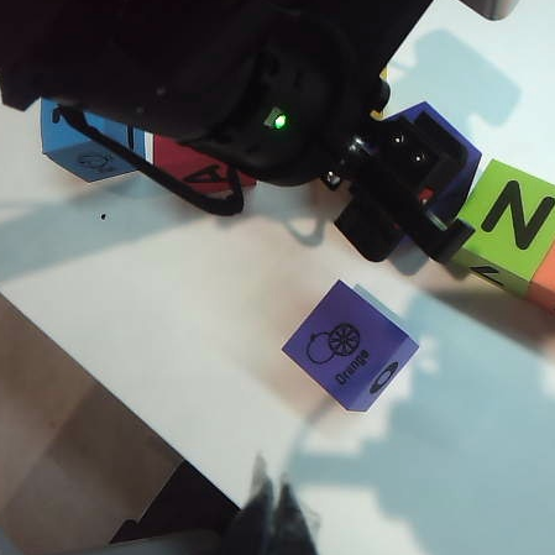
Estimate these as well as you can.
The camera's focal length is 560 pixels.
Tell the distance of the fingers tips to the red block seen at [203, 172]. Roughly is fine.
12 in.

Tell the distance of the fingers tips to the blue block seen at [66, 145]. Roughly is fine.
15 in.

Tell the distance of the fingers tips to the green block seen at [516, 211]. Roughly is fine.
10 in.

